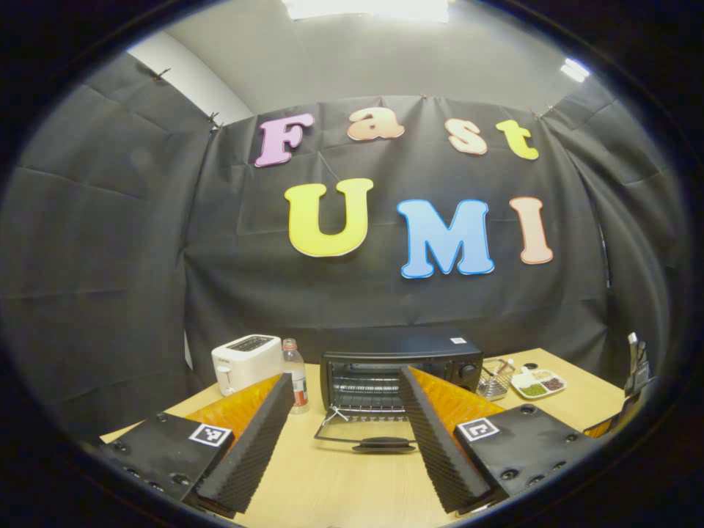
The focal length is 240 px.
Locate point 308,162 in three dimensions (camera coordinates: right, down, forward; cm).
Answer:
(-18.6, -50.9, 93.3)

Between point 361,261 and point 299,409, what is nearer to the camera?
point 299,409

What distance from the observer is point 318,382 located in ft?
2.236

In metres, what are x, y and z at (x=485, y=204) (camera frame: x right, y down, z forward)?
(0.535, -0.271, 0.800)

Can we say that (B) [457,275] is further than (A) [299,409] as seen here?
Yes

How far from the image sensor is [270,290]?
0.857m

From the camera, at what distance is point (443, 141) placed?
33.11 inches

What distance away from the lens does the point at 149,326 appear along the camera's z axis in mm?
604

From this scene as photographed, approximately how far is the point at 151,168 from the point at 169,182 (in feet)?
0.421

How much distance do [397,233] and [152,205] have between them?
3.301 feet

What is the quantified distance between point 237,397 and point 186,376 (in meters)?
1.069

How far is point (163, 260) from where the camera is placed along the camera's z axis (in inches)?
28.54

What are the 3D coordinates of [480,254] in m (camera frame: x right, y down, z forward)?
(0.484, -0.044, 0.788)

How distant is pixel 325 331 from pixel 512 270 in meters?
0.773

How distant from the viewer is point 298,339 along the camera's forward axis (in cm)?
84.4

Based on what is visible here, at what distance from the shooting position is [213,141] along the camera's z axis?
0.972m

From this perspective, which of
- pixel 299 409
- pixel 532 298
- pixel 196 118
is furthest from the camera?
pixel 196 118

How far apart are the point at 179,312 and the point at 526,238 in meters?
1.482

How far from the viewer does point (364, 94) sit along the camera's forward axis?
67.99 inches

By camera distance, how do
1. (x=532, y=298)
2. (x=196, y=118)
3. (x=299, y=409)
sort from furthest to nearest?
1. (x=196, y=118)
2. (x=532, y=298)
3. (x=299, y=409)

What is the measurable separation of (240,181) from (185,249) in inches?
17.55

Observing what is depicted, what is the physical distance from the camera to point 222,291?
87.0 centimetres
